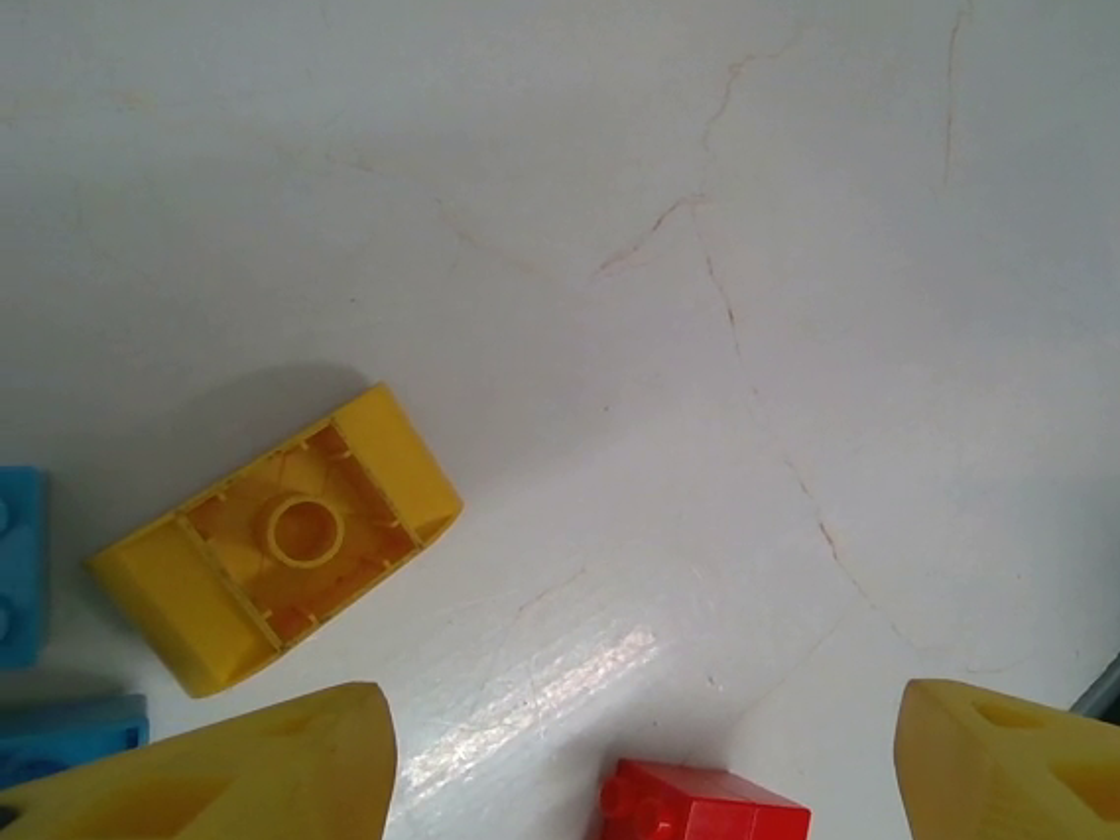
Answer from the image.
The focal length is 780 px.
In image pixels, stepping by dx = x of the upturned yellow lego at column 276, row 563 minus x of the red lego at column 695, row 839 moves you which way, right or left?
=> Left.
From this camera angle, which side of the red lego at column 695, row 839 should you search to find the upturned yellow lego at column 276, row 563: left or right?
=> Left.
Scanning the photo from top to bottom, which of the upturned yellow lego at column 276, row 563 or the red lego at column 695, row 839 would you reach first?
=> The upturned yellow lego.
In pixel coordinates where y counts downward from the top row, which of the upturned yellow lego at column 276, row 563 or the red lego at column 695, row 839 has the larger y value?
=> The red lego.
